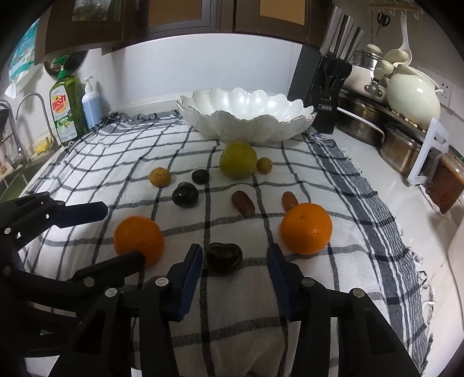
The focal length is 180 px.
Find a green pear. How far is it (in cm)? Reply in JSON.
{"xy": [237, 159], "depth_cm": 20.5}
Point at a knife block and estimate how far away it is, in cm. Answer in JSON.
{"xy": [321, 86], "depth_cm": 32.0}
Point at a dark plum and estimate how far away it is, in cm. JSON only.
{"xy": [223, 256], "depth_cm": 12.7}
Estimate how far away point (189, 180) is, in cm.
22.5
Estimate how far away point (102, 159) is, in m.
0.271
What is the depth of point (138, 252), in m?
0.106
